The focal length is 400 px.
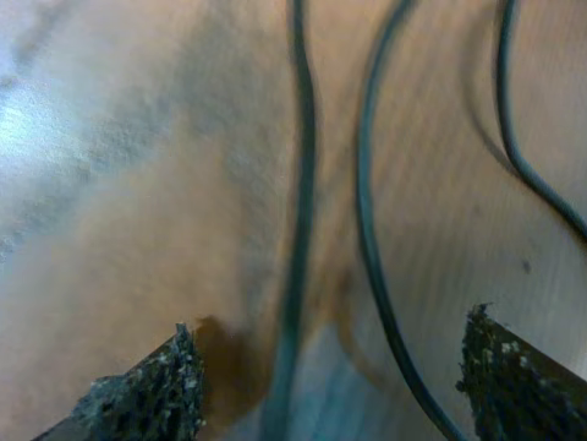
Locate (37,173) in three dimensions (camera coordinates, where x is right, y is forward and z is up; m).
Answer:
(-0.059, 0.095, 0.011)

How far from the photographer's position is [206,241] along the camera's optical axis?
107 millimetres

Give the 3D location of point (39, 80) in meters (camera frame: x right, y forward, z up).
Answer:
(-0.059, 0.097, 0.033)

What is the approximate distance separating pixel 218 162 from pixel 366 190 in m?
0.046

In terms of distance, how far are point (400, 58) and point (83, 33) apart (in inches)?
3.69

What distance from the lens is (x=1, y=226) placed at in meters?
0.093

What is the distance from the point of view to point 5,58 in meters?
0.095

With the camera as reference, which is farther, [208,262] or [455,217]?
[455,217]

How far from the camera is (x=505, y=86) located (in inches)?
5.83

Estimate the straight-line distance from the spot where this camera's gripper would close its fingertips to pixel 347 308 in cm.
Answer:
2.8

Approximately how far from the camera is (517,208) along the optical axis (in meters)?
0.146

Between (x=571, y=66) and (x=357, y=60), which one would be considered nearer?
(x=357, y=60)

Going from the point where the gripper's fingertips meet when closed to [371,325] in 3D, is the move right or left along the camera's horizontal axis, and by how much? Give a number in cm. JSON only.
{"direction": "right", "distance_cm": 1.8}

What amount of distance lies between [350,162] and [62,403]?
9.7 centimetres

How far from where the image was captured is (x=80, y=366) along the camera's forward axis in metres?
0.096

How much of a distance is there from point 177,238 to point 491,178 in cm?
11.2

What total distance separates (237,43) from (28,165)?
6.2cm

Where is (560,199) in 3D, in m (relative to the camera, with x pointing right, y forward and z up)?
(0.110, 0.155, 0.009)

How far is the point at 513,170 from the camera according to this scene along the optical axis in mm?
147

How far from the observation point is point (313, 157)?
0.119 metres

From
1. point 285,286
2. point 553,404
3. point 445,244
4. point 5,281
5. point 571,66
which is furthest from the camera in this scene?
point 571,66

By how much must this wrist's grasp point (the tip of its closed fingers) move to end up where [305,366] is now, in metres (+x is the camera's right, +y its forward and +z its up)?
(-0.003, 0.019, -0.008)

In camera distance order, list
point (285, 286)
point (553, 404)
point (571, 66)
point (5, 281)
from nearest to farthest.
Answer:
point (553, 404)
point (5, 281)
point (285, 286)
point (571, 66)

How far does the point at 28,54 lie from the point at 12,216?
0.038 meters

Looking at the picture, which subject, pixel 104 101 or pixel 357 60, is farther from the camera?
pixel 357 60

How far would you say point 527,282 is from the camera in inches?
5.73

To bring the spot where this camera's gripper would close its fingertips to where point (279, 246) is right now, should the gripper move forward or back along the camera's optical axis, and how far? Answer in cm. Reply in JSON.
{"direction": "forward", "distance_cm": 1.9}
